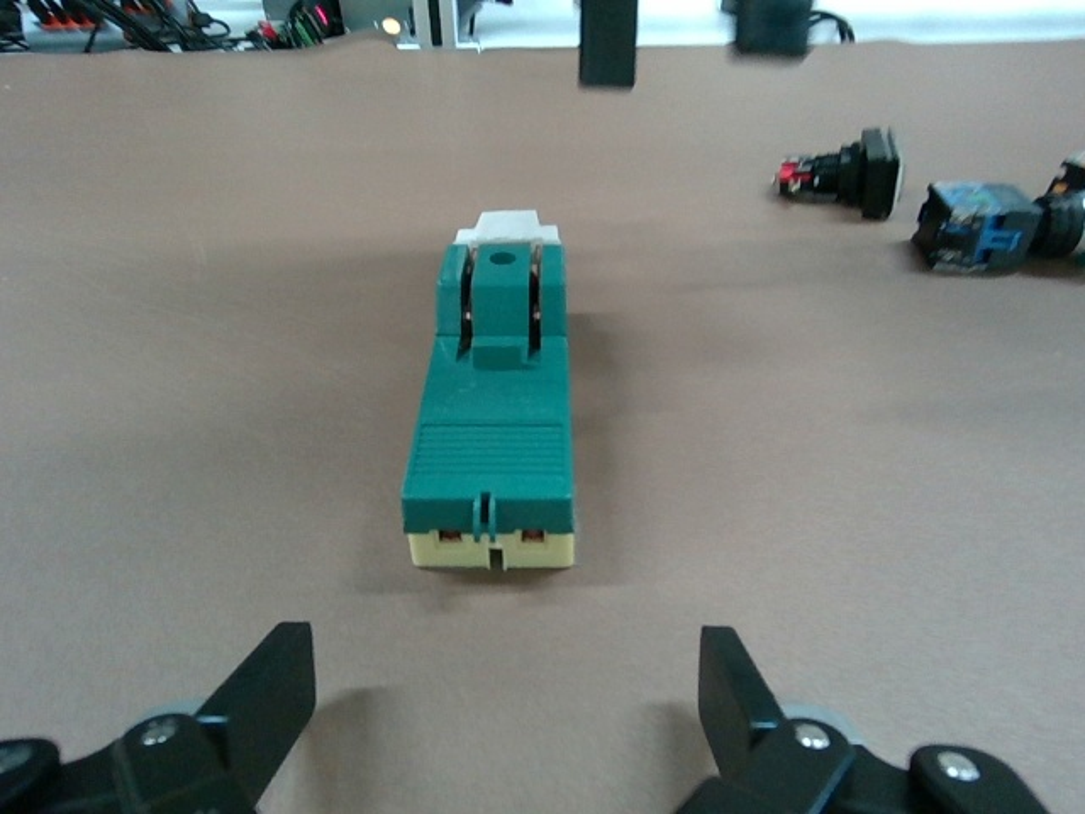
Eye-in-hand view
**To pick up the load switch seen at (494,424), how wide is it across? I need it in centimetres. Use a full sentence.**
The breadth of the load switch seen at (494,424) is about 4.2 centimetres.

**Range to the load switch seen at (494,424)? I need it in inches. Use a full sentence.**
The distance from the camera to the load switch seen at (494,424) is 7.1 inches.

